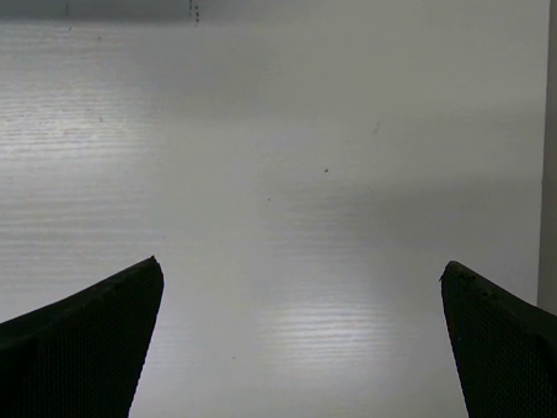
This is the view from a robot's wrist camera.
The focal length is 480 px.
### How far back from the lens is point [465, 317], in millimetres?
approximately 120 millimetres

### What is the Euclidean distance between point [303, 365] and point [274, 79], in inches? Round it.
approximately 8 inches

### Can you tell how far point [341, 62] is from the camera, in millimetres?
approximately 301 millimetres

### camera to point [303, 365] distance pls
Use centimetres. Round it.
approximately 33 centimetres

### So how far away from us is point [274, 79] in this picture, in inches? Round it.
approximately 12 inches

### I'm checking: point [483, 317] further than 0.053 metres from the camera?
yes

